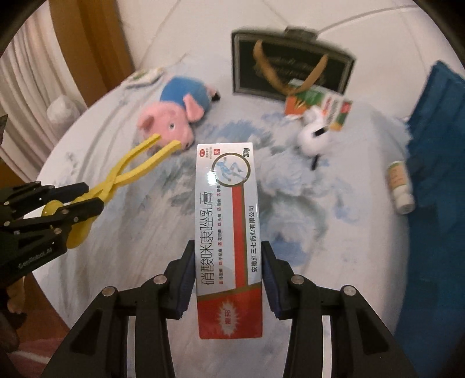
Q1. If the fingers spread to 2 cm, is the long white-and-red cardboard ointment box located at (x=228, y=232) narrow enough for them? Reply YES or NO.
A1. NO.

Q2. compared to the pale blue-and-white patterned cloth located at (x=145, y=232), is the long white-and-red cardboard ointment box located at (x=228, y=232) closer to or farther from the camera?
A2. Closer.

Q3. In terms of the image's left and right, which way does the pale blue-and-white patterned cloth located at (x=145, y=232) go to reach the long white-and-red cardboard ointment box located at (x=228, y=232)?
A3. Right.

